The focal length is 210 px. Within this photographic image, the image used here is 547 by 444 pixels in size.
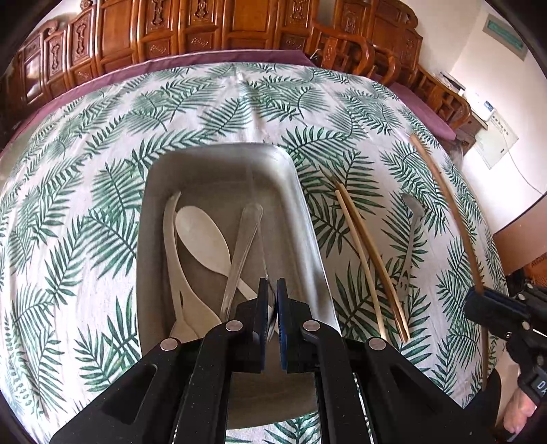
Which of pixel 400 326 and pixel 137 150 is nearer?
pixel 400 326

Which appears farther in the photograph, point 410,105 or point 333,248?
point 410,105

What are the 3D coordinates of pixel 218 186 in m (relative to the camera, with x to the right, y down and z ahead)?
(-0.054, -0.046, 0.201)

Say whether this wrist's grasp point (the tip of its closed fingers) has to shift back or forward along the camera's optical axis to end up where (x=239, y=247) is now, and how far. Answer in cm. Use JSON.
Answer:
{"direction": "forward", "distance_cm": 4.9}

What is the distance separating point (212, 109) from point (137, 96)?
0.190 meters

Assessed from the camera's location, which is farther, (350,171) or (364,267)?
(350,171)

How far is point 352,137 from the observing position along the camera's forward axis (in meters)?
0.292

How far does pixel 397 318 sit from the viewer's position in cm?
17.5

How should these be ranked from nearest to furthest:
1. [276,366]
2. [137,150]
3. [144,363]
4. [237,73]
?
[144,363]
[276,366]
[137,150]
[237,73]

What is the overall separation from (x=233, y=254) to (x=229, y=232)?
0.021 m

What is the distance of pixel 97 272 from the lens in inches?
5.85

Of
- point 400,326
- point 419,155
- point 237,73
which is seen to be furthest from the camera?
point 237,73

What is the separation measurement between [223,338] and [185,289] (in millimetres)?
87

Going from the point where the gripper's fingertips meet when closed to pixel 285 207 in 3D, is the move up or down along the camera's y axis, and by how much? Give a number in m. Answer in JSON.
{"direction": "up", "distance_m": 0.059}

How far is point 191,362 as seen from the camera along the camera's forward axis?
0.066 metres

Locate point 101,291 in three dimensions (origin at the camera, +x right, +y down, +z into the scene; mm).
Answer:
(-160, 55, 142)

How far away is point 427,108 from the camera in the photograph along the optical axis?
0.801 meters

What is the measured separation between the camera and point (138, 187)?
0.195 m

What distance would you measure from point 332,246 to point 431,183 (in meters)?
0.260

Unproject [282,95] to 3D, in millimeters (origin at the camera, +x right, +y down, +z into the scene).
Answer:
(17, -250, 323)

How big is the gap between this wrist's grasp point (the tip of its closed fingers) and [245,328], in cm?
5.1

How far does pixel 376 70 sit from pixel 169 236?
93.7 centimetres

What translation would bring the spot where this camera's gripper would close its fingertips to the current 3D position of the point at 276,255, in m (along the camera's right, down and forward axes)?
(0.003, -0.014, 0.053)

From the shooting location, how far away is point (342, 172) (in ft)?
0.825

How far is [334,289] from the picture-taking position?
18.2cm

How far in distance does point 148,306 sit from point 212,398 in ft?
0.311

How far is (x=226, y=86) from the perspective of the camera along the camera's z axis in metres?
0.315
